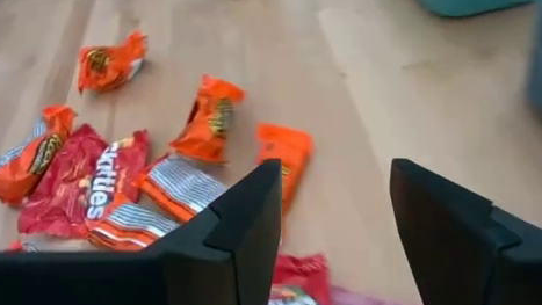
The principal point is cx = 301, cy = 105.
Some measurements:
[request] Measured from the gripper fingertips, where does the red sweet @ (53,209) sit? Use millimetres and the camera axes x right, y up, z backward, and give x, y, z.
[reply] (-171, -48, -130)
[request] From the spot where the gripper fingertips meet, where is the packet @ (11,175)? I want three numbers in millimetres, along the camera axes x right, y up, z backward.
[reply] (-208, -28, -142)
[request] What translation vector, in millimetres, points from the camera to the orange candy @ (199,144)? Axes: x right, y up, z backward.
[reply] (-67, -25, -244)
